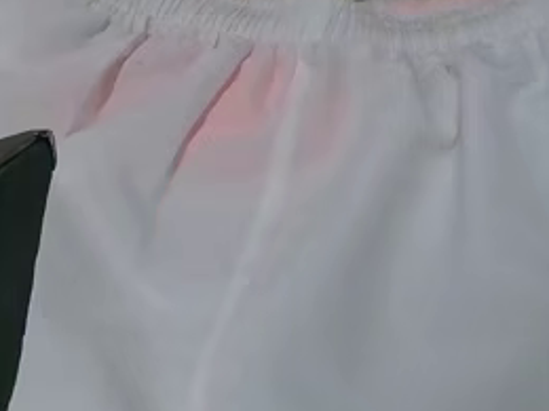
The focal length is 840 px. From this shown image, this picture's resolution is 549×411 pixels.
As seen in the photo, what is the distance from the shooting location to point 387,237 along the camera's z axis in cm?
25.2

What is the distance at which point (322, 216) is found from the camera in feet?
0.851

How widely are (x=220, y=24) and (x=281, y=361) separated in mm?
135

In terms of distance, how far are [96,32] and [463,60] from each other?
13.6 centimetres

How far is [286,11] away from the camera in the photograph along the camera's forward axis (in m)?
0.306

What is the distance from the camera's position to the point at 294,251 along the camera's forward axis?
0.254 metres

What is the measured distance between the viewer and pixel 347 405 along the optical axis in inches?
8.92

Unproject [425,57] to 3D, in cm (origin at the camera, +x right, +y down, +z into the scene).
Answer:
(5.2, -5.2, 28.9)

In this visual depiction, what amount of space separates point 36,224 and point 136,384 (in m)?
0.147

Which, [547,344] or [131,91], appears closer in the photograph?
[547,344]

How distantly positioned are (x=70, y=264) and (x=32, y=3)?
118mm

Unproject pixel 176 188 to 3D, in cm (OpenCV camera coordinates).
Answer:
(-3.2, -0.6, 27.2)

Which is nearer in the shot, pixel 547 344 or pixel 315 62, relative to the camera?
pixel 547 344

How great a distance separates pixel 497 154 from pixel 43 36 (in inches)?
6.75

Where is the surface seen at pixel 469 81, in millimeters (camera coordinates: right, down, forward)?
(65, -42, 281)

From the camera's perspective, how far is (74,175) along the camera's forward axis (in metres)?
0.279

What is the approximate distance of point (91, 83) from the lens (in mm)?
300

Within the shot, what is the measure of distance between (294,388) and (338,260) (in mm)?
41

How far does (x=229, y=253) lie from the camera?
257 millimetres

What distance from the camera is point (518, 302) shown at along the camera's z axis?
0.236 m
